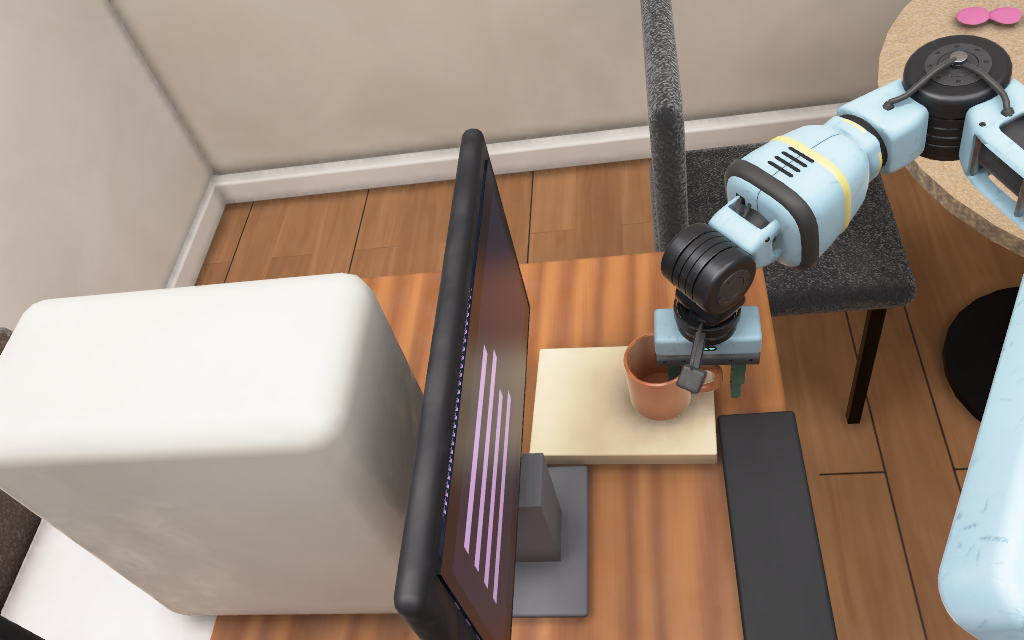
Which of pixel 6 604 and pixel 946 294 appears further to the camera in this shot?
pixel 946 294

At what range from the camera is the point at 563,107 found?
239.3 centimetres

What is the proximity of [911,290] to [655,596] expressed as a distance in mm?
821

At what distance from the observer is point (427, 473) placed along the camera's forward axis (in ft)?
1.836

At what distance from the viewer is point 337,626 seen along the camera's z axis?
0.942 meters

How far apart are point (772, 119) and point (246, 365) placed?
198.6 centimetres

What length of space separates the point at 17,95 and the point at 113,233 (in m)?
0.410

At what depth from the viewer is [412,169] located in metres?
2.533

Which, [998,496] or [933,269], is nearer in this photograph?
[998,496]

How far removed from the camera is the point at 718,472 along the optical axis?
3.184 ft

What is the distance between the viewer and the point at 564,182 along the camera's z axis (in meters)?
2.461

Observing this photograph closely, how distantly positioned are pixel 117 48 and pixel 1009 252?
7.618 feet

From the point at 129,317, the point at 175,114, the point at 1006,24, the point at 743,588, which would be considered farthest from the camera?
the point at 175,114

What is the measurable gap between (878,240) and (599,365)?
0.714 m

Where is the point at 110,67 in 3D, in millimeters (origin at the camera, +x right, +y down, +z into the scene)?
(-1054, -663, 2199)

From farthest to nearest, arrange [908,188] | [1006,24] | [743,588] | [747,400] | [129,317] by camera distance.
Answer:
[908,188]
[1006,24]
[747,400]
[743,588]
[129,317]

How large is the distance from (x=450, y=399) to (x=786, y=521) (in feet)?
1.589

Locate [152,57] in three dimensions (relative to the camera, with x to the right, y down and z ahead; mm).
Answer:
(-1004, -733, 2342)

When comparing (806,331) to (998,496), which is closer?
(998,496)

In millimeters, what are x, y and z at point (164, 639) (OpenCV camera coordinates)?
(-405, 373, 978)

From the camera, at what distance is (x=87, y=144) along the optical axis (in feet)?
6.850

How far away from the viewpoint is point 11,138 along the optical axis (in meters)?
1.843

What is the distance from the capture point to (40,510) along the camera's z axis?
29.86 inches
